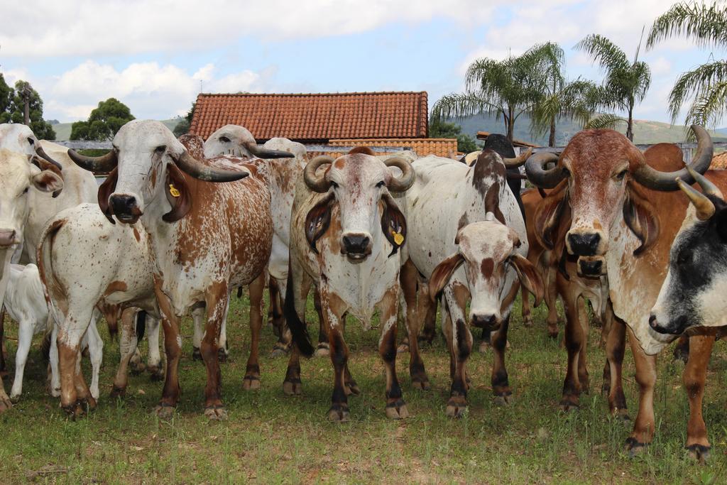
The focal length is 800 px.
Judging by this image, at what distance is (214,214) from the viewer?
7.42 metres

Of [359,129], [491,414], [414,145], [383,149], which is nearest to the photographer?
[491,414]

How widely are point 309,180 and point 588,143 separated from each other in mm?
2518

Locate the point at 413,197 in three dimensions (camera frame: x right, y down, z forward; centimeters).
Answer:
(55, -50, 886)

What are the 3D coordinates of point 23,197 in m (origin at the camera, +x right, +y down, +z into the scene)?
(-3.04, -0.40, 7.20)

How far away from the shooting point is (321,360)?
9227mm

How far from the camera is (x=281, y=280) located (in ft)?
32.5

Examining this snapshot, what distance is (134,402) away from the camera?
7.48m

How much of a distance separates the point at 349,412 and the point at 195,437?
137cm

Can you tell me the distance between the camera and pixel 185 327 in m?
11.1

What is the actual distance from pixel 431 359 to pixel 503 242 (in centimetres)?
280

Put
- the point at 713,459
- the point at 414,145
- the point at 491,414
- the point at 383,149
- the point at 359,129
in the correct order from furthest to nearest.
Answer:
the point at 359,129, the point at 414,145, the point at 383,149, the point at 491,414, the point at 713,459

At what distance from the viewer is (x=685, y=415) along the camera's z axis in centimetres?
674

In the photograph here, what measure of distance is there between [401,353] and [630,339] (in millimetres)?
3775

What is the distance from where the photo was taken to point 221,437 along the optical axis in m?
6.54

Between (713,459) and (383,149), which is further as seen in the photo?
(383,149)

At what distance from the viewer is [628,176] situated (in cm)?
609

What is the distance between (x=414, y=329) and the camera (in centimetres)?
835

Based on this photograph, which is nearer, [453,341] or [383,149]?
[453,341]

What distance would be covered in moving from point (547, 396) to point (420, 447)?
1.90 meters

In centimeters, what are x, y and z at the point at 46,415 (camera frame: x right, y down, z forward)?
(-277, 152, 702)

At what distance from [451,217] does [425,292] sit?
1.63 m

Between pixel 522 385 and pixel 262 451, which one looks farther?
pixel 522 385
